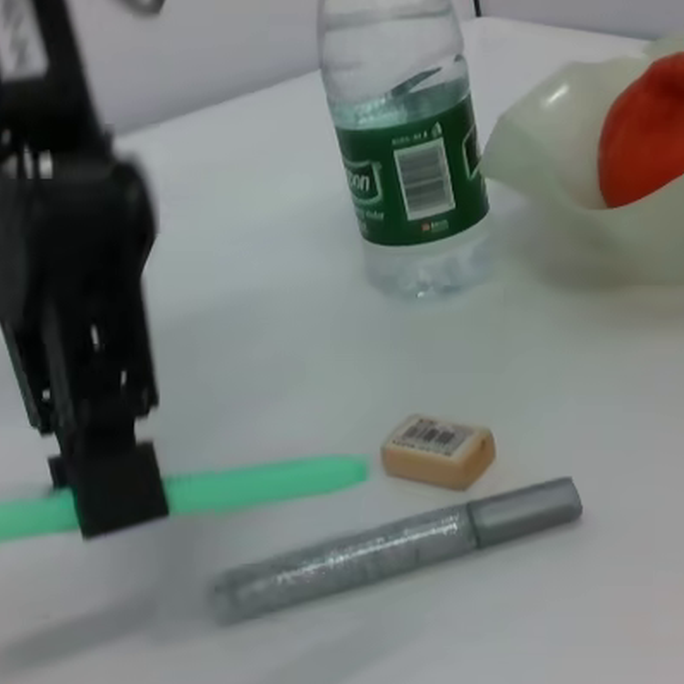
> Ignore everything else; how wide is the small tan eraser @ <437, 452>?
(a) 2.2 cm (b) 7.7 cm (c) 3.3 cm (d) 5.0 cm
a
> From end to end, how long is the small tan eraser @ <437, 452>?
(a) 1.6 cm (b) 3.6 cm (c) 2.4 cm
b
